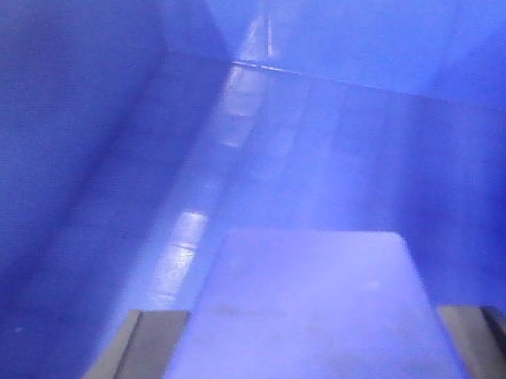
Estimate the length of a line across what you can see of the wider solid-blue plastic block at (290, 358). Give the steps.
Real size ≈ 3.8 cm
Edges: (174, 358), (455, 358)
Apparent size = 455 - 174 = 281 px
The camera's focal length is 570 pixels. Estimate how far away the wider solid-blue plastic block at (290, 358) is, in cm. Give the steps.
Depth = focal length × real size / apparent size = 570 × 3.8 / 281 = 7.7 cm
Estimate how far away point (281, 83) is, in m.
0.466
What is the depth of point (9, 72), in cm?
28.9
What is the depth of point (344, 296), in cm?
9.2
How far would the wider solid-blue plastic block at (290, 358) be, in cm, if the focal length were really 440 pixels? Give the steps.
Depth = focal length × real size / apparent size = 440 × 3.8 / 281 = 6.0 cm
